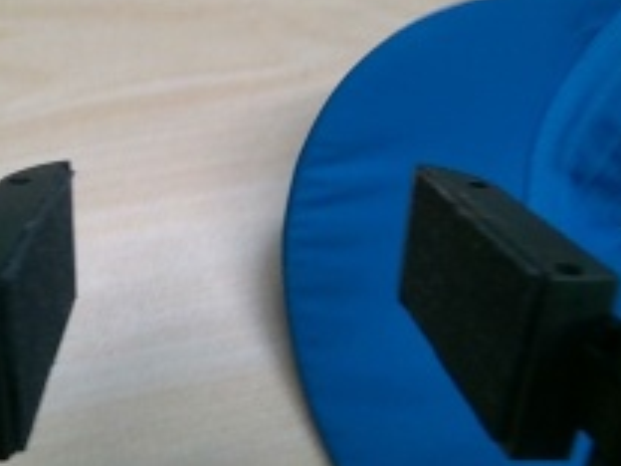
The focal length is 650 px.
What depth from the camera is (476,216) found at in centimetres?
9.4

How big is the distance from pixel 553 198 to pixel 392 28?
8.3cm

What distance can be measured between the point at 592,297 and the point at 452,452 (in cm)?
7.9

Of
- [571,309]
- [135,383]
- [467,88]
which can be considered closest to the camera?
[571,309]

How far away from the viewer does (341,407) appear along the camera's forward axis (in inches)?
5.79

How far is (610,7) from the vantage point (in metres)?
0.186

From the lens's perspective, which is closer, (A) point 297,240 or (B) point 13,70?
(A) point 297,240

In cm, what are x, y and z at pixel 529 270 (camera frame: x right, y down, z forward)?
(2.5, 0.4, 8.2)

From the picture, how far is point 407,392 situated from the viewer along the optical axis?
15.3cm

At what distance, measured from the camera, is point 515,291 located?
0.274 feet

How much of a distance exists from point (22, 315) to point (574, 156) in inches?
6.12

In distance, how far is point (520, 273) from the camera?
83 mm

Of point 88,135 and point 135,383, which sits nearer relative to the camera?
point 135,383

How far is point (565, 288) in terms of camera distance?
80 mm

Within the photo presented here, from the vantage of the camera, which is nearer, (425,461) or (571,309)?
(571,309)

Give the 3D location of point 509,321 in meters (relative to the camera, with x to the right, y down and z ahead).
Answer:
(0.024, 0.011, 0.085)

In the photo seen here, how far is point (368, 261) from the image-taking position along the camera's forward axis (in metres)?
0.160

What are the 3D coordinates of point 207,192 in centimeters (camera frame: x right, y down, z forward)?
(-2.8, -1.1, 17.3)

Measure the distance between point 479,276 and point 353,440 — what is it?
0.067 meters

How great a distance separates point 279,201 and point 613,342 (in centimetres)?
10.7

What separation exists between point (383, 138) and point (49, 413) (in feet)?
0.329

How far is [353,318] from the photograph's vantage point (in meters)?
0.155

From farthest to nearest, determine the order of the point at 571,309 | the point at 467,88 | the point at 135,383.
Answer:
the point at 467,88, the point at 135,383, the point at 571,309
